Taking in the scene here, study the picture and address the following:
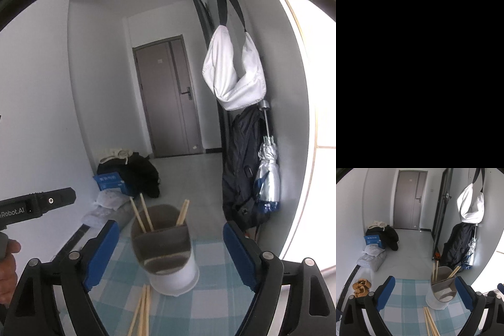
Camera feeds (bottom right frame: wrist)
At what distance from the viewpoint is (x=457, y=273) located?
2.287 ft

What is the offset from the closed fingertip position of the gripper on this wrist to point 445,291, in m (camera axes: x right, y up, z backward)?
(0.100, -0.126, -0.168)

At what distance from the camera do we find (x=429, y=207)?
82.11 inches

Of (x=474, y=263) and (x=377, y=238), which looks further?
(x=377, y=238)

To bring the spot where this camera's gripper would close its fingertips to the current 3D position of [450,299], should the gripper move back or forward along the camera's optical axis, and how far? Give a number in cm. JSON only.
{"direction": "forward", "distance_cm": 11.5}

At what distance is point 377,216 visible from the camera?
1393mm

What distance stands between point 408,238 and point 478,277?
5.527 ft

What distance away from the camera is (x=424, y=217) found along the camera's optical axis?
2.27 meters

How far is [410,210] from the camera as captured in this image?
85.33 inches

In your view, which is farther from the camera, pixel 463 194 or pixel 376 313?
pixel 463 194

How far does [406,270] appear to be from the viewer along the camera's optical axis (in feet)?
3.41

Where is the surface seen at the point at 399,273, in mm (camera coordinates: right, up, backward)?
(-262, -273, -982)

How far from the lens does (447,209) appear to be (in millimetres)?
901

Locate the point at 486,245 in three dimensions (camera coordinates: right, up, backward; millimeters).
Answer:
(407, 48, -366)

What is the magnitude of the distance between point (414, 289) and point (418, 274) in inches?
25.10

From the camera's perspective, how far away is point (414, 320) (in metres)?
0.23

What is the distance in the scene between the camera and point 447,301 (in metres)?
0.24

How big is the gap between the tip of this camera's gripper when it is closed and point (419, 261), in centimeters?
110.6

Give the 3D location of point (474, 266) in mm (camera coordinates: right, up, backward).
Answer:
(388, -96, -465)

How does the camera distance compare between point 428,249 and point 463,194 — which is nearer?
point 463,194

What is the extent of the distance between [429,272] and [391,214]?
81.15 inches

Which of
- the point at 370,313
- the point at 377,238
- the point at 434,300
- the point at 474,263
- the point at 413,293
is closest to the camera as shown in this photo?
the point at 370,313

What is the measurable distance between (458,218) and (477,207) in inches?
17.01

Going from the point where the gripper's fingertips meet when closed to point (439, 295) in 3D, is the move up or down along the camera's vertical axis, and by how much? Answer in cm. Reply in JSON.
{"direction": "down", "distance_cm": 13.1}

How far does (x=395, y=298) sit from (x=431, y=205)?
94.12 inches

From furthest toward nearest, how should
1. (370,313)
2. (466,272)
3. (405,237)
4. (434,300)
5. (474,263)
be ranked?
(405,237) > (466,272) > (474,263) > (434,300) > (370,313)

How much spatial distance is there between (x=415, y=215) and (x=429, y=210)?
467 millimetres
